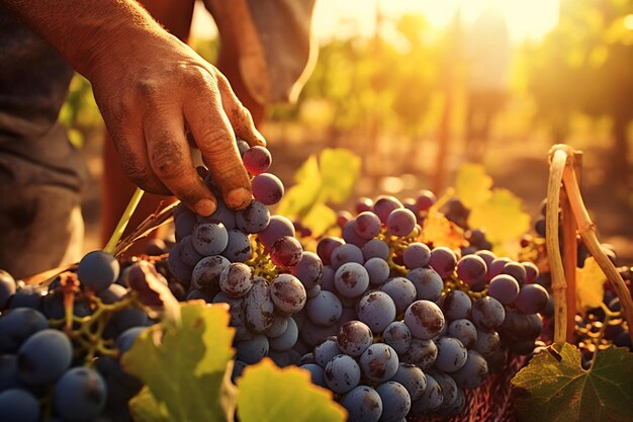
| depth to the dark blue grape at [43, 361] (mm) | 321 |
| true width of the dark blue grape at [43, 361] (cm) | 2.1 |
